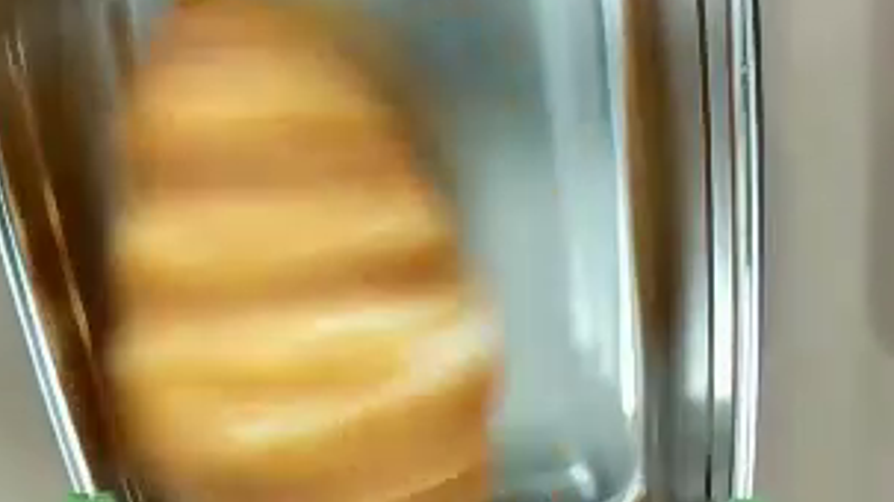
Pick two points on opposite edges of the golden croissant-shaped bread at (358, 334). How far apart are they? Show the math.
True size ≈ 6.8 cm
Edges: (117, 329), (494, 338)
Size in the image = sqrt((494 - 117)^2 + (338 - 329)^2) = 377 px
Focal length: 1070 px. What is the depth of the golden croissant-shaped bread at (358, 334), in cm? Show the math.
Distance from the camera = focal length * true size / size in the image = 1070 * 6.8 / 377 = 19.3 cm
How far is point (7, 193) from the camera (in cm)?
16.9
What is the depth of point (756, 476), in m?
0.26
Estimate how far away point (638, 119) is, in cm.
21.5
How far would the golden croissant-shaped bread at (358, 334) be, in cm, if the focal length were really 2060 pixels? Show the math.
Distance from the camera = focal length * true size / size in the image = 2060 * 6.8 / 377 = 37.2 cm
